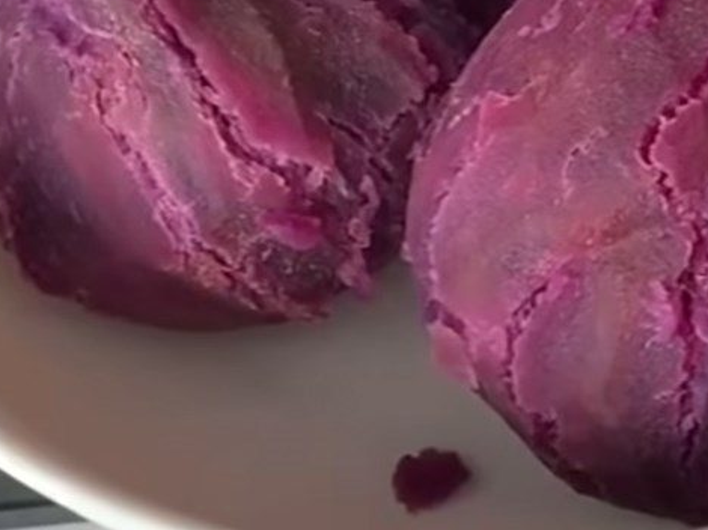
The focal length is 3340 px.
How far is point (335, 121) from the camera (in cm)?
51.5
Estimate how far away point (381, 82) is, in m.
0.520
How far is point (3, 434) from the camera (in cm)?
49.6
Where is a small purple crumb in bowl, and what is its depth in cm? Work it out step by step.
Position in the image: (428, 478)
Opposite edges: (395, 491), (466, 466)
Span in the image = √((466 - 395)² + (491 - 466)²) = 75 px
Physical span ≈ 1.2 cm
Depth = focal length × physical span / span in the image = 3340 × 1.2 / 75 = 53.4 cm
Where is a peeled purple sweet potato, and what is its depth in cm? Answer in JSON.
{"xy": [672, 193], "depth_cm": 48.1}
